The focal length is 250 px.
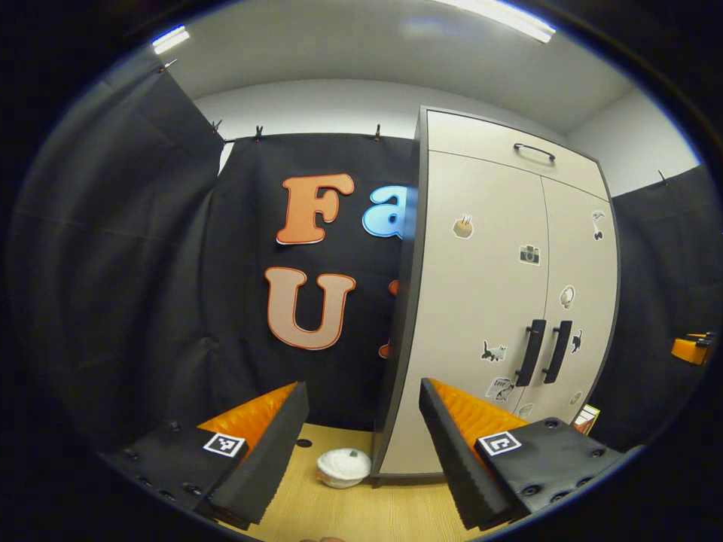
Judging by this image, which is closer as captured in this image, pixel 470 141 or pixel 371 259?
pixel 470 141

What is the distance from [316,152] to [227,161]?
0.453m

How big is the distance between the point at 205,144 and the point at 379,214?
2.850 feet

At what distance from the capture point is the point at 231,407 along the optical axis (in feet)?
2.554

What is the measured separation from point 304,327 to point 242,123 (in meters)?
1.311

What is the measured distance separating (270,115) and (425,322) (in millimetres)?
1447

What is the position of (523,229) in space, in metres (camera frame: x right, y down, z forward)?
(0.370, -0.108, 0.455)

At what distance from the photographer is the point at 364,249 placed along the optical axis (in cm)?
87.4

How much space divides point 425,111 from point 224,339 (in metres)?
1.140

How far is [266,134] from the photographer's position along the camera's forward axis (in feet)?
3.411

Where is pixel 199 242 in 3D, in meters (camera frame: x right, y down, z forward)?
(-0.639, -0.132, 0.787)

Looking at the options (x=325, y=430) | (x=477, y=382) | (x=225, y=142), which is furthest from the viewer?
(x=225, y=142)

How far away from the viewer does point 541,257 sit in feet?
1.463

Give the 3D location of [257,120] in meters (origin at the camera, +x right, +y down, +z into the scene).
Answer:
(-0.597, -0.986, 1.036)

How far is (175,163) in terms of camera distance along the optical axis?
60.3cm

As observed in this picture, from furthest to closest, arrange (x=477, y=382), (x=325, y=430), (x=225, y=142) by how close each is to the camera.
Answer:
(x=225, y=142) → (x=325, y=430) → (x=477, y=382)

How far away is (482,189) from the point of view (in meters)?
0.471

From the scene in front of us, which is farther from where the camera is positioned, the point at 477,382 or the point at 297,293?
the point at 297,293

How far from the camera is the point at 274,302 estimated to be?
87.4 cm

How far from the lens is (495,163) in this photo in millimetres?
474

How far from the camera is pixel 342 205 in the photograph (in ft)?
3.036

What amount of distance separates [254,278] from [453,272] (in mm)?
764

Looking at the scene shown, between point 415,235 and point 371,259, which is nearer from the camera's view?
point 415,235
